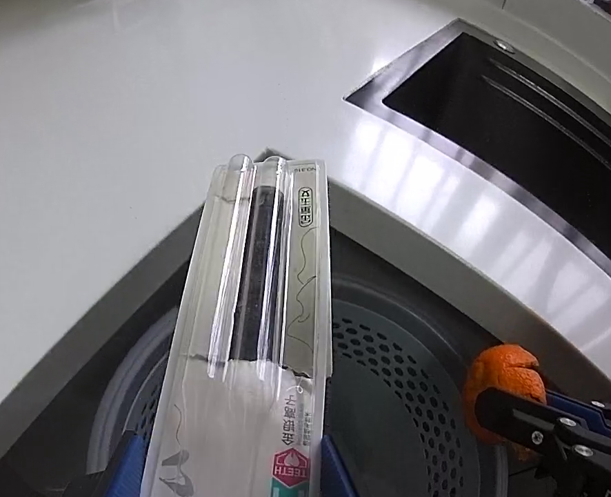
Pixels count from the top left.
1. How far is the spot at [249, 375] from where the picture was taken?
12.2 centimetres
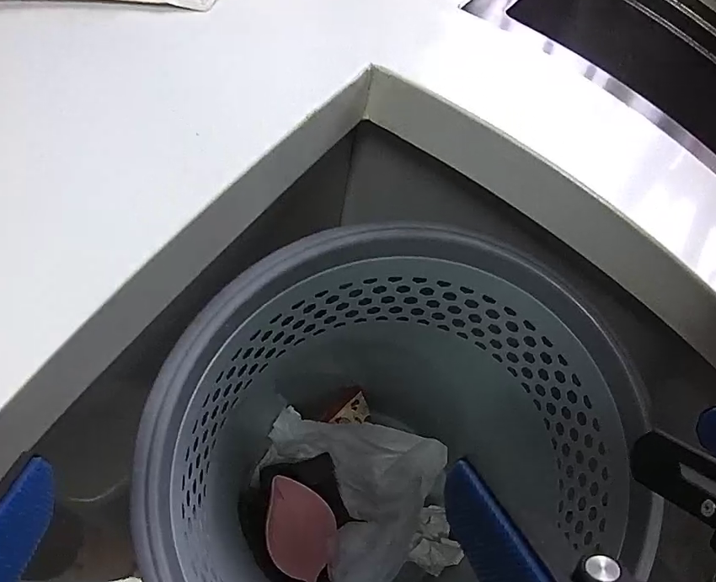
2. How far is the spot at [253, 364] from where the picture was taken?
29.1 centimetres
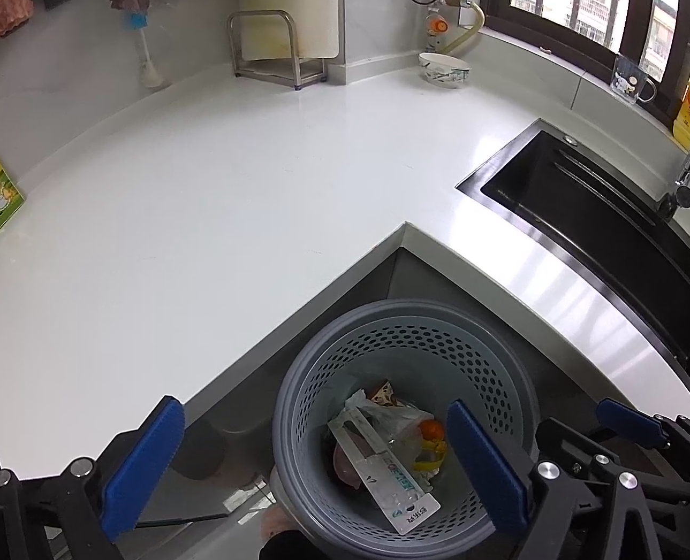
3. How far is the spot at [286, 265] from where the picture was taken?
28.6 centimetres
